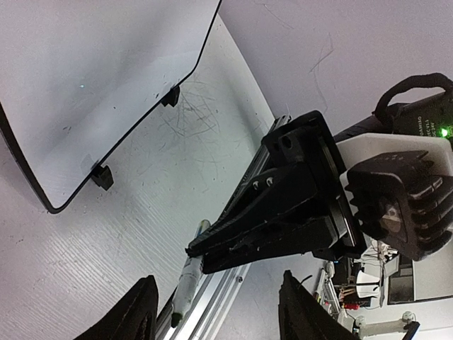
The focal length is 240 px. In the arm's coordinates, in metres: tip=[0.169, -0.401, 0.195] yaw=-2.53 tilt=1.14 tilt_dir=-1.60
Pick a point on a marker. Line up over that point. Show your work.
Marker: pixel (191, 274)
Where the gripper would land: (75, 258)
Error right in the image ≈ 0.014 m
Error up in the image ≈ 0.004 m
Image right, in the arm's axes = (cos(yaw), sin(yaw)) = (cos(-2.53), sin(-2.53)) = (-0.819, -0.574)
Image up, in the arm's axes = (-sin(yaw), cos(yaw)) = (0.574, -0.819)
Move = error right × image right + error up × image up = 0.014 × (-0.819, -0.574) + 0.004 × (0.574, -0.819) = (-0.009, -0.011) m
New position = tip + move = (0.169, -0.401) + (-0.009, -0.011) = (0.160, -0.412) m
Length of the move = √((-0.009)² + (-0.011)²) = 0.014 m
Lined up already (within 0.02 m)? 0.014 < 0.02, so yes
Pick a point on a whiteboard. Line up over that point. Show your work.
Whiteboard: pixel (87, 66)
Where the gripper would land: (75, 258)
Error right in the image ≈ -0.060 m (measured in the arm's xy plane; from this camera angle, the point appears right of the landing spot)
Error up in the image ≈ 0.120 m
Image right, in the arm's axes = (cos(yaw), sin(yaw)) = (cos(-2.53), sin(-2.53)) = (-0.819, -0.574)
Image up, in the arm's axes = (-sin(yaw), cos(yaw)) = (0.574, -0.819)
Move = error right × image right + error up × image up = -0.060 × (-0.819, -0.574) + 0.120 × (0.574, -0.819) = (0.118, -0.064) m
New position = tip + move = (0.169, -0.401) + (0.118, -0.064) = (0.287, -0.465) m
Length of the move = √(0.118² + (-0.064)²) = 0.134 m
Lined up already (within 0.02 m)? 0.134 ≥ 0.02, so no
